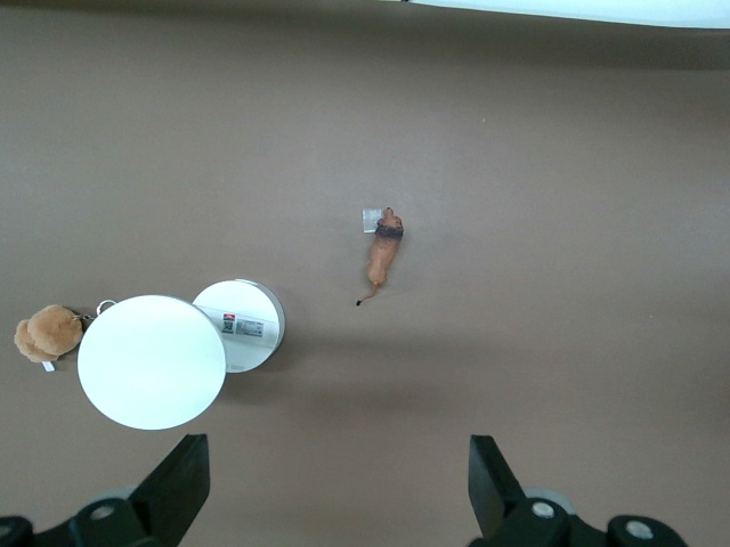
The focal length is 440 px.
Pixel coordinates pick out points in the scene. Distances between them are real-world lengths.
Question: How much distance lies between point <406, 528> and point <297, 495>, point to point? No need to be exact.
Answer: roughly 16 centimeters

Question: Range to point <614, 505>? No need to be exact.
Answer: roughly 60 centimeters

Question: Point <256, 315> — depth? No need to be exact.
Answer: roughly 56 centimeters

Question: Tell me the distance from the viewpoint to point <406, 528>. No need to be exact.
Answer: roughly 60 centimeters

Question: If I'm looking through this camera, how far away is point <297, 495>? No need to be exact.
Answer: roughly 60 centimeters

